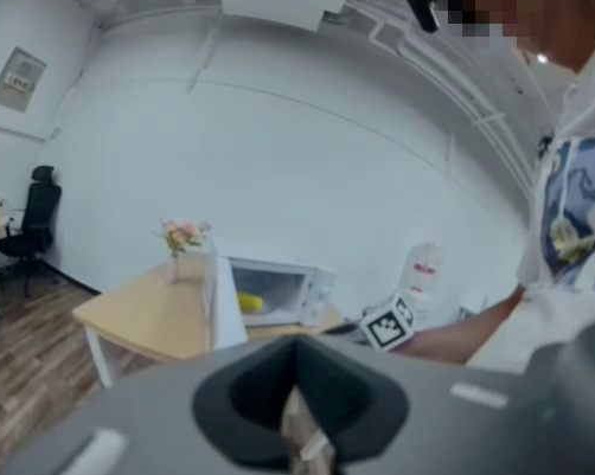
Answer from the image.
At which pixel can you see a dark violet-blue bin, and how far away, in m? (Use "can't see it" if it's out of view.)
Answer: can't see it
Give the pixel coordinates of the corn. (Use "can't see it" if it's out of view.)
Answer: x=250, y=302
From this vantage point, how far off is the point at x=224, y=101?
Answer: The camera is 1.21 m from the point at x=224, y=101.
